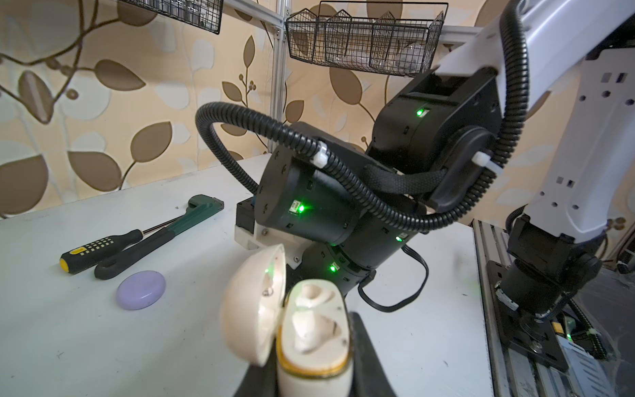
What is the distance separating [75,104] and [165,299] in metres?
0.399

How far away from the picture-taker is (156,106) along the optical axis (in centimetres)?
52.8

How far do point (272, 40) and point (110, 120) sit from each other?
534 mm

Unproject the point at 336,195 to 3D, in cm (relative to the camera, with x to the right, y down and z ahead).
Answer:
(1.1, -0.2, 13.7)

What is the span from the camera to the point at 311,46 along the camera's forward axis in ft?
2.314

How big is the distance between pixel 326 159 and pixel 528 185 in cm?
69.5

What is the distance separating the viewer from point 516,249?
33.7 centimetres

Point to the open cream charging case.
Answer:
[308,331]

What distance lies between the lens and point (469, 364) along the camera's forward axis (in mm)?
283

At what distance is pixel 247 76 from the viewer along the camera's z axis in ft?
2.381

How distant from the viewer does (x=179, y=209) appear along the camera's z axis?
46.3cm

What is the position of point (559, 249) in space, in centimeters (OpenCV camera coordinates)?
(30.1, 6.0, 28.7)

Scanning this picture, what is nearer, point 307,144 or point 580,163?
point 307,144

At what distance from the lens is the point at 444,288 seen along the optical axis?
1.276ft

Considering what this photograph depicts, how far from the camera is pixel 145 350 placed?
23.8 centimetres

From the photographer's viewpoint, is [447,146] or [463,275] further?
[463,275]

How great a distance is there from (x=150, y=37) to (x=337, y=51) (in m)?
0.443

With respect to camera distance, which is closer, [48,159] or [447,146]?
[447,146]
